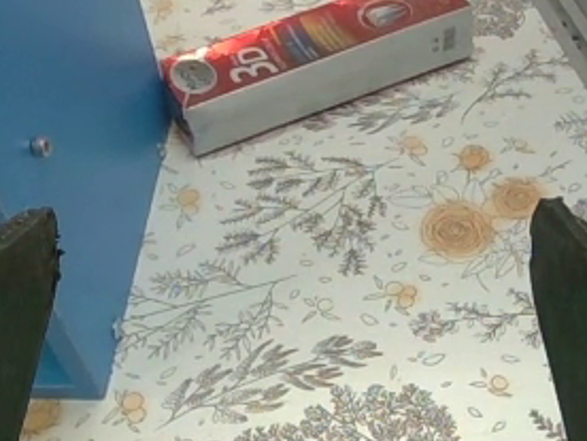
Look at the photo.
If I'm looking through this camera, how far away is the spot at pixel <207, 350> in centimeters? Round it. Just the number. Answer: 43
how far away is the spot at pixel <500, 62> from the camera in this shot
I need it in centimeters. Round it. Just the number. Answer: 54
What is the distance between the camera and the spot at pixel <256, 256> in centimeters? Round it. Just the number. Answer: 46
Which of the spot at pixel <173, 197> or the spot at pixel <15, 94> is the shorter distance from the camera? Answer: spot at pixel <15, 94>
